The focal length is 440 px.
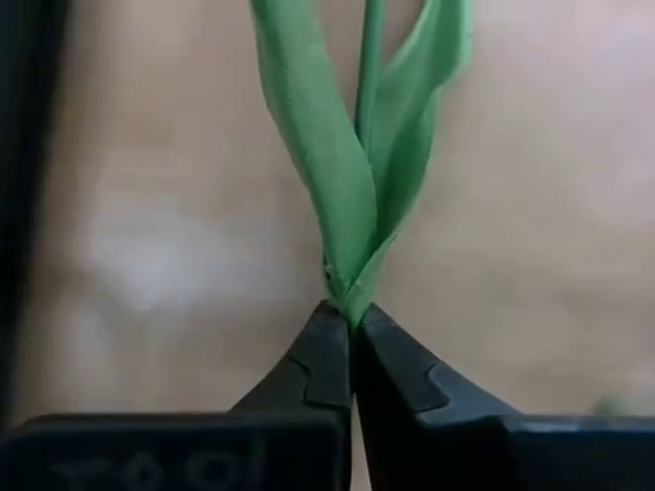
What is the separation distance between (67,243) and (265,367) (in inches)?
2.44

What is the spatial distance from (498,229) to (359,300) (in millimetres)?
37

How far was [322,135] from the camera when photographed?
97 millimetres

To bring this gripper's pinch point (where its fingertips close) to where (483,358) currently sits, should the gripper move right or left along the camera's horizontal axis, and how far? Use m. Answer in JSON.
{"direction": "right", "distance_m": 0.031}

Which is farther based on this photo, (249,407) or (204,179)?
(204,179)

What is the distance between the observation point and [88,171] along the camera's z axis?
0.373 ft

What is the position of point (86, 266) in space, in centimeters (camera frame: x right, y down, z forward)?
(-6.4, 0.6, 11.4)

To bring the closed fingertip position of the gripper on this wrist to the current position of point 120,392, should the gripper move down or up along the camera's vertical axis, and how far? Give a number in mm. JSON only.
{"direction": "down", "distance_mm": 19}

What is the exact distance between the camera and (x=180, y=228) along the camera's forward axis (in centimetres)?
11.2

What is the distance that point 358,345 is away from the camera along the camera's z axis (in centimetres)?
8.7

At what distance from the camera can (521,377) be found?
10.6cm

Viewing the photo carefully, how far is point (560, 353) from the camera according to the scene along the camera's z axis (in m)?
0.105

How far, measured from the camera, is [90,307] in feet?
0.376

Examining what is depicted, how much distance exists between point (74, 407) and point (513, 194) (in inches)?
4.91

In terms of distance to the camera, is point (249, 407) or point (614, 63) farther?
point (614, 63)

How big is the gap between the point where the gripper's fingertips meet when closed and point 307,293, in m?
0.014

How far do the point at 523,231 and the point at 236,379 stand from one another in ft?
0.259

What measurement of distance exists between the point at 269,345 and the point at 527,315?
0.063m

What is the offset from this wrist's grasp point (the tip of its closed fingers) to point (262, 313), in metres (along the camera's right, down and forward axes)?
(-0.023, -0.003, 0.001)

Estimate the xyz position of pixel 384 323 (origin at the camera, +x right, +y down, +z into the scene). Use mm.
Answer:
(12, 16, 91)

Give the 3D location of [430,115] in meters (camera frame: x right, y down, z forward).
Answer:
(0.024, -0.030, 0.104)

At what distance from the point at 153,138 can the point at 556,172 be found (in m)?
0.099

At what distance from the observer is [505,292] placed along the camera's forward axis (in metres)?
0.106

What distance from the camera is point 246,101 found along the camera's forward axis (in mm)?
110
